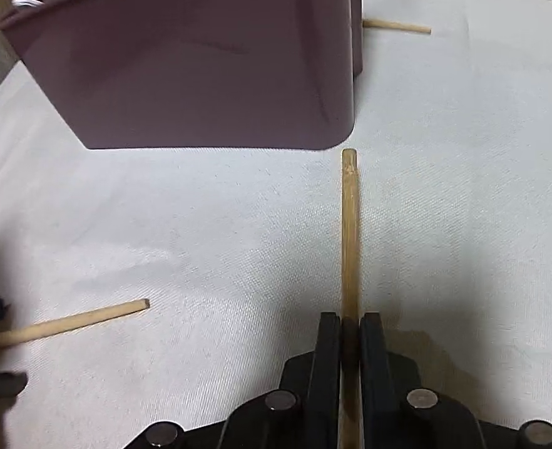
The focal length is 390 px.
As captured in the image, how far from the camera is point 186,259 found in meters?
0.17

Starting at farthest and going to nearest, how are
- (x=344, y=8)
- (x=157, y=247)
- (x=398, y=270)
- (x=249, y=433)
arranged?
(x=157, y=247) > (x=398, y=270) > (x=344, y=8) > (x=249, y=433)

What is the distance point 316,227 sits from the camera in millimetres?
163

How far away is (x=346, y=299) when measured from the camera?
14.5 centimetres

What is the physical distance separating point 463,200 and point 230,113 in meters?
0.11

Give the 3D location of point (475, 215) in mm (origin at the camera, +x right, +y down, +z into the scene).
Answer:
(84, -4, 148)

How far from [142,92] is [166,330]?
0.11 meters

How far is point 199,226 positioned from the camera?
0.584 feet

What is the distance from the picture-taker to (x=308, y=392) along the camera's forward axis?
8.4 centimetres

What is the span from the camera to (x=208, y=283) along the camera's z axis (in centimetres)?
16.2

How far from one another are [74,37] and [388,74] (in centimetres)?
16.7

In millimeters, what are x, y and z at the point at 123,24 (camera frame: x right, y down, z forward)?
(-67, -81, 136)

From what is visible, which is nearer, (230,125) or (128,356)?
(128,356)

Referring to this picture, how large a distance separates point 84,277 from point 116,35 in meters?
0.12

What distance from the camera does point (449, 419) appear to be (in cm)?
6.6

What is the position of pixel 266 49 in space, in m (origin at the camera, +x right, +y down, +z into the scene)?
(-0.006, -0.066, 0.137)

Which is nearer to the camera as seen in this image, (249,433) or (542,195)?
(249,433)

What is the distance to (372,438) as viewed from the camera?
0.230 feet

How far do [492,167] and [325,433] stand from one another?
14.3cm

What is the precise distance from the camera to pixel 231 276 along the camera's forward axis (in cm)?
16.1

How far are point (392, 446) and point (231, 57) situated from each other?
0.14 meters

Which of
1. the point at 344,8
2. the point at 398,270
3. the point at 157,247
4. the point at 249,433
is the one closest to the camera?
the point at 249,433

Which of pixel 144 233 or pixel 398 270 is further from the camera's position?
pixel 144 233
